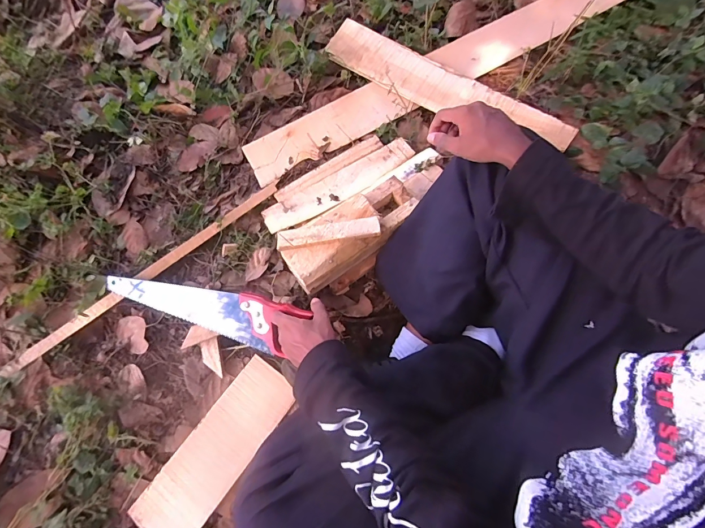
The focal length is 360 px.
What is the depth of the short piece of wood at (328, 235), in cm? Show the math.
Opposite edges: (277, 241), (380, 226)
Actual span ≈ 18.1 cm
Span in the image = √((380 - 277)² + (241 - 226)²) = 104 px
Distance from the camera = focal length × actual span / span in the image = 360 × 18.1 / 104 = 62.7 cm
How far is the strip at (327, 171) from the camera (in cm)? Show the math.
Opposite edges: (276, 200), (378, 139)
Actual span ≈ 26.2 cm
Span in the image = √((378 - 276)² + (200 - 139)²) = 119 px
Distance from the camera = focal length × actual span / span in the image = 360 × 26.2 / 119 = 79.3 cm
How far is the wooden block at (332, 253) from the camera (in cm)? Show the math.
Opposite edges: (291, 272), (378, 214)
Actual span ≈ 19.1 cm
Span in the image = √((378 - 291)² + (272 - 214)²) = 105 px
Distance from the camera = focal length × actual span / span in the image = 360 × 19.1 / 105 = 65.5 cm
